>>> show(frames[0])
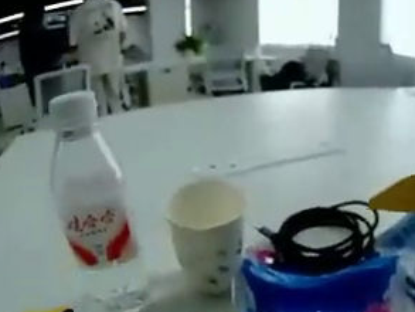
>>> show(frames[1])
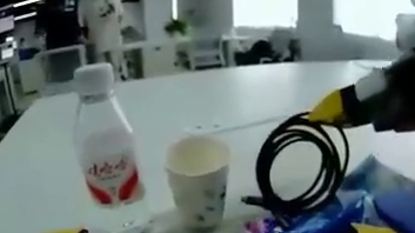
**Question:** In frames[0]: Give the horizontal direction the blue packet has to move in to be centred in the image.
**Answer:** left

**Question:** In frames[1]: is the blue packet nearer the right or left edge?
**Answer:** right

